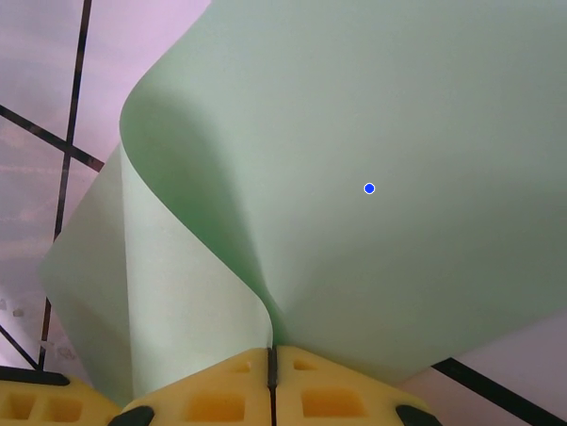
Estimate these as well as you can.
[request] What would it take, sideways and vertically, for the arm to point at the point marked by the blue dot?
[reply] 20 mm right, 46 mm up.
